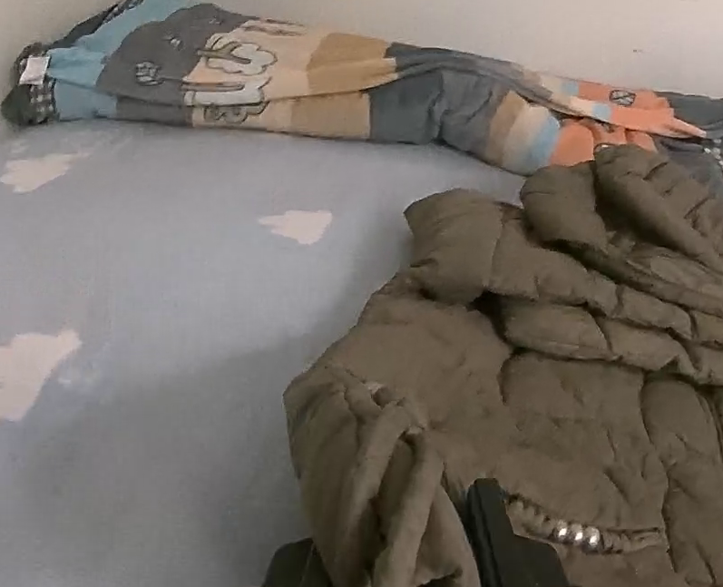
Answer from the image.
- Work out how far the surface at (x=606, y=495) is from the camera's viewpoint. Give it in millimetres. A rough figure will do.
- It's 257 mm away.
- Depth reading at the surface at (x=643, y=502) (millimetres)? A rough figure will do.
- Looks like 255 mm.
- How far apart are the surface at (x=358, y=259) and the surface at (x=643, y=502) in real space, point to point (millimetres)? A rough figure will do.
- Around 333 mm, point to point.
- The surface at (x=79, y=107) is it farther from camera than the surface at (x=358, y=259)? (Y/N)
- Y
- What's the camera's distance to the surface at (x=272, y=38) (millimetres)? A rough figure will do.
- 880 mm or so.
